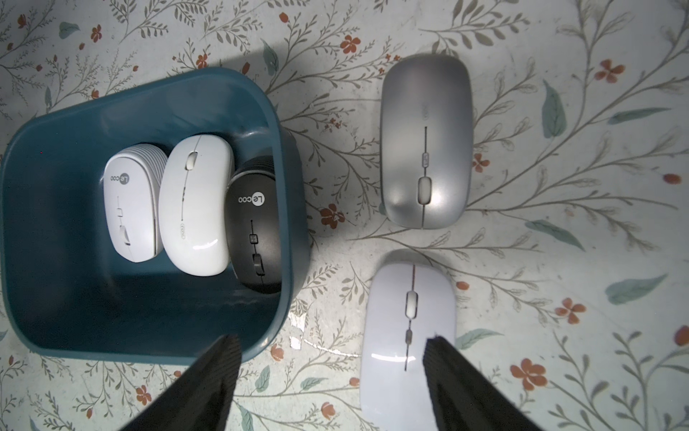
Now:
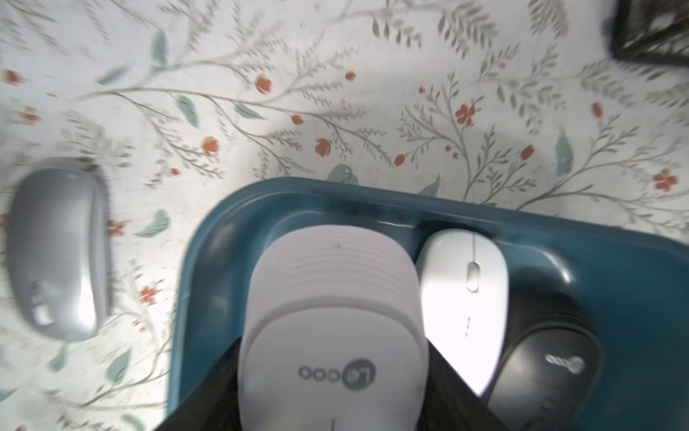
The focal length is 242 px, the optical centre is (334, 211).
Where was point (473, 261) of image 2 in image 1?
[194, 151]
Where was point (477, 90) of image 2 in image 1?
[205, 41]
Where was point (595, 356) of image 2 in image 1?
[272, 188]
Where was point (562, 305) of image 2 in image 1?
[259, 161]
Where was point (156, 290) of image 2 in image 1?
hidden
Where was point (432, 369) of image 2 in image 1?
on the gripper
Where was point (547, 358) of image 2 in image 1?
[239, 200]
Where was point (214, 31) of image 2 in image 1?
[73, 73]
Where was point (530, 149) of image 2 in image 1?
[247, 64]
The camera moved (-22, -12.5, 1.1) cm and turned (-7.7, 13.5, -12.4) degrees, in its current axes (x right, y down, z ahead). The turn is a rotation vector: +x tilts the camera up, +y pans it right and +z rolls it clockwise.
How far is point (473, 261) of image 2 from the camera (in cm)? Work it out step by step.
In image 1: (194, 151)
Lens distortion: small
Without the rotation = (194, 151) rotated by (7.7, -13.5, 12.4) degrees = (118, 56)
Parallax in x = 118 - 473 = -355 px
Pixels from centre = 118 - 334 = -216 px
Depth = (focal length * move right - pixels from centre * move ahead) / parallax = (242 * (-22) - (-216) * 1.1) / (-355) = (-5324 - (-237.6)) / (-355) = -5086.4 / (-355) = 14.3 cm
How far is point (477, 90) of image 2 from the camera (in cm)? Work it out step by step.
In image 1: (205, 41)
Lens distortion: small, but non-square pixels can throw off triangulation
Depth by eye ~ 15.8 cm
